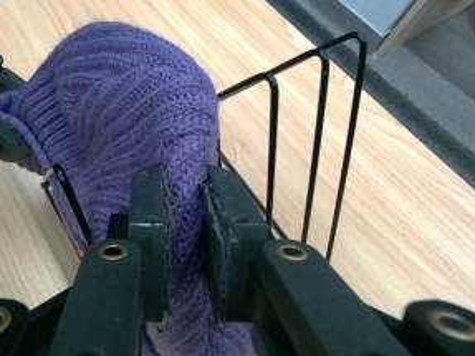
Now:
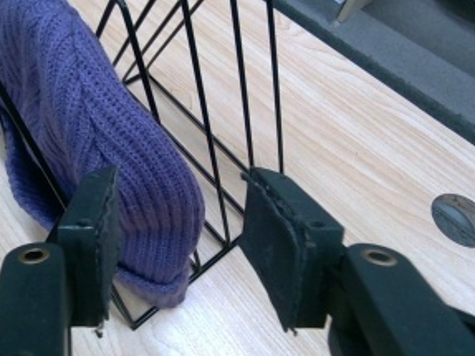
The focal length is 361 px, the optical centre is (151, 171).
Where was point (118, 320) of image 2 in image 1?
out of view
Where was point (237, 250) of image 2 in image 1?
hidden
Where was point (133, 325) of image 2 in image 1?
out of view
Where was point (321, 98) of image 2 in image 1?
[371, 167]
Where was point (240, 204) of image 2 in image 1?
hidden
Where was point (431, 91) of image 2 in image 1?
[465, 139]
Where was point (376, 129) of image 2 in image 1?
[427, 209]
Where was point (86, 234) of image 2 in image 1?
on the gripper
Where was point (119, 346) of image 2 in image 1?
out of view
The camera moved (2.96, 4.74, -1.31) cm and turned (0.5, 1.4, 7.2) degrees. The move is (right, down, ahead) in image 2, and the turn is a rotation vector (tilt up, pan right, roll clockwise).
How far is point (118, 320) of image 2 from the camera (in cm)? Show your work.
Same point in image 1: out of view, so can't triangulate
Depth by eye ≈ 25.7 cm
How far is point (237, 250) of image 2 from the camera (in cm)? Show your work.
Same point in image 1: hidden, so can't triangulate
Depth by eye ≈ 28.5 cm
